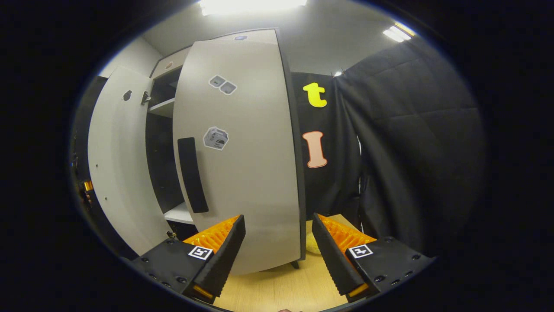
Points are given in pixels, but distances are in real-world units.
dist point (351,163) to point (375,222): 56.4 cm
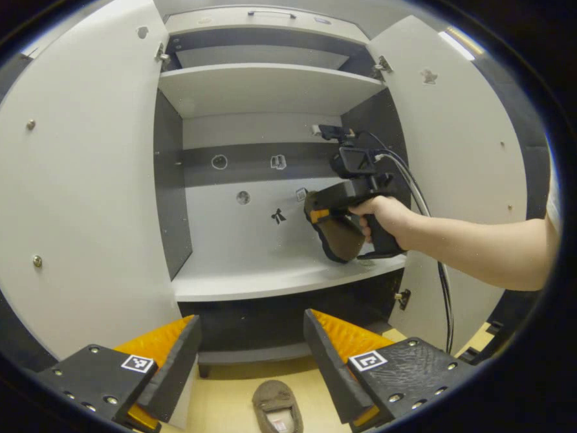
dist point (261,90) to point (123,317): 53.9 cm
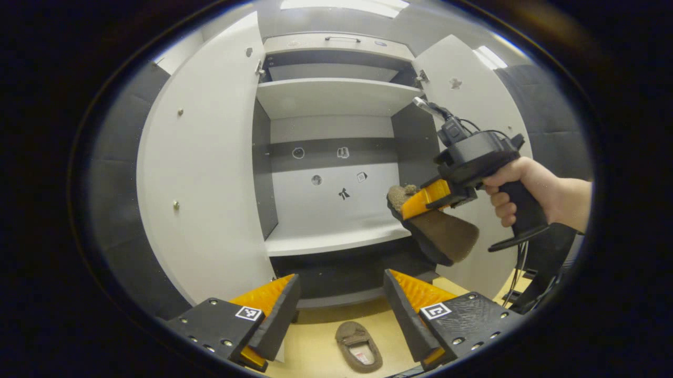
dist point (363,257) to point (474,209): 46.4 cm
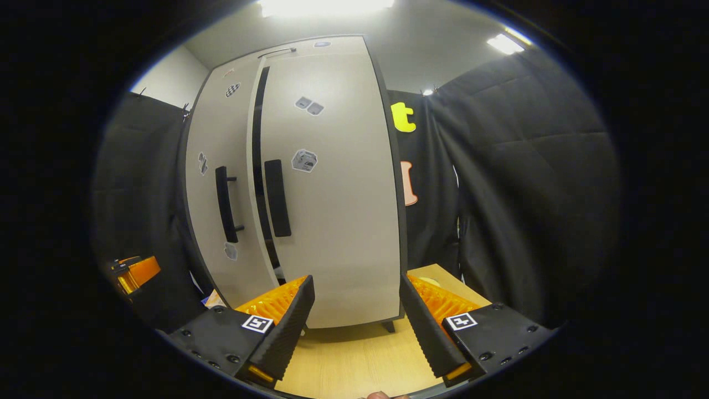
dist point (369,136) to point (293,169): 15.6 cm
